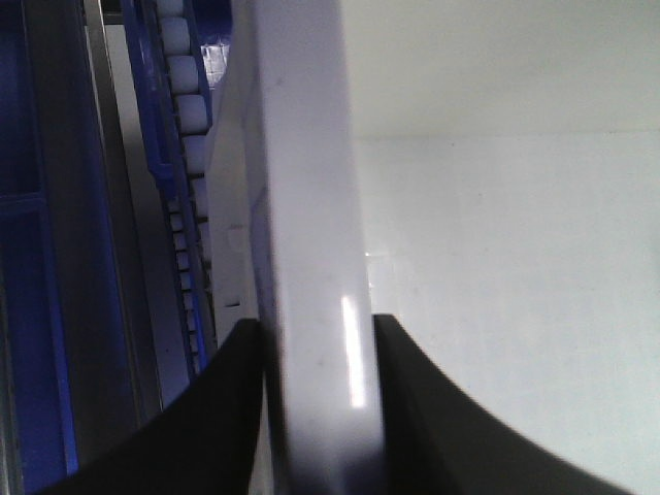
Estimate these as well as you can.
Input: Estimate how far from the lens the point seen at (454,227) is. Roughly is fine.
Output: 0.32 meters
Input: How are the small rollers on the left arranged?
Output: They are lined up one after another in a row.
Input: The point at (599,375) and the point at (642,40): which of them is farther from the lens?
Output: The point at (599,375)
Input: For this image, determine the depth of the point at (38,141). Roughly is fine.
Output: 0.33 meters
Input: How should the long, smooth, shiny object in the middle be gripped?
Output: Grip it firmly and evenly from both sides, since its smooth surface could slip.
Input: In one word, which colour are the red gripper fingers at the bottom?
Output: Black
Input: Which is closer: the point at (219,290), the point at (272,41)?
Output: The point at (272,41)
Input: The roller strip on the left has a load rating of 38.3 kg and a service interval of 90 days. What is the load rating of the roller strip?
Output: The roller strip has a load rating of 38.3 kg.
